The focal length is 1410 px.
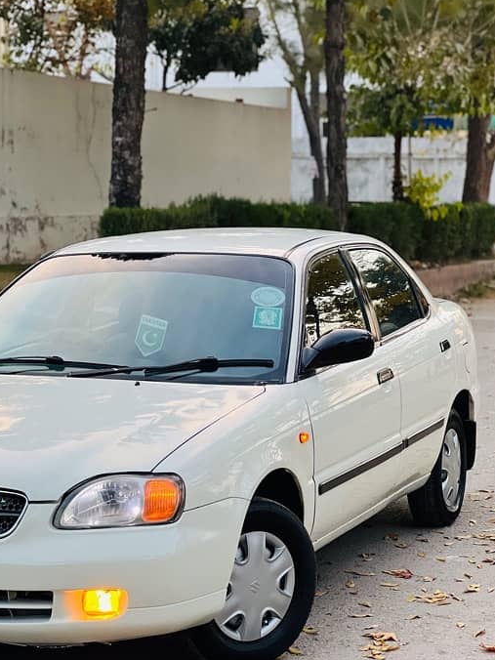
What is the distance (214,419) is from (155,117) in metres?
19.1

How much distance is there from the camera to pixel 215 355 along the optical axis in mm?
5812

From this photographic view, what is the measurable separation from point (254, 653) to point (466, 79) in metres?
17.2

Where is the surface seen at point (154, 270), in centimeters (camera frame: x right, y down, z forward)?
(-41, -26, 630)

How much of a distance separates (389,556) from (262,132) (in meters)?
20.8

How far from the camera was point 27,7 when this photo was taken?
106 ft

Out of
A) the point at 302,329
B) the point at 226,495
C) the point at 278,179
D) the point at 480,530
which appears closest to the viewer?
the point at 226,495

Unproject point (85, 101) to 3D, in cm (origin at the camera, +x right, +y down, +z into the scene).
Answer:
(-253, -357, 2205)

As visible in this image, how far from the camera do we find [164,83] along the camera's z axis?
30259mm

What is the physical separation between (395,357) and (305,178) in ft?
109

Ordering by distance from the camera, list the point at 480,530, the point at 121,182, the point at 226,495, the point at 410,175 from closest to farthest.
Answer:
the point at 226,495
the point at 480,530
the point at 121,182
the point at 410,175

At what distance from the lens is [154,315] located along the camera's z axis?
19.8ft

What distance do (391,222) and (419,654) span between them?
16023 mm

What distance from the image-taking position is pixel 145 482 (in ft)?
15.7

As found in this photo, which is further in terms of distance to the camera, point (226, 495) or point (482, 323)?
point (482, 323)

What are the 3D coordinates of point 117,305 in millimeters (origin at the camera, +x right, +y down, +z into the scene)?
(-568, -109, 6162)

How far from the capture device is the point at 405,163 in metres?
37.3

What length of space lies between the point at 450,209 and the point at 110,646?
18.2m

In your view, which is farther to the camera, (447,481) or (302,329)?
(447,481)

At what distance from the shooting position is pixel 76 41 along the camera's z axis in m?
33.4

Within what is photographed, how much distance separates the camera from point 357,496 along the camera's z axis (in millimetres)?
6238

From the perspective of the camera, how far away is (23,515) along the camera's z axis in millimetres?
4684

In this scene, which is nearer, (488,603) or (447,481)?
(488,603)
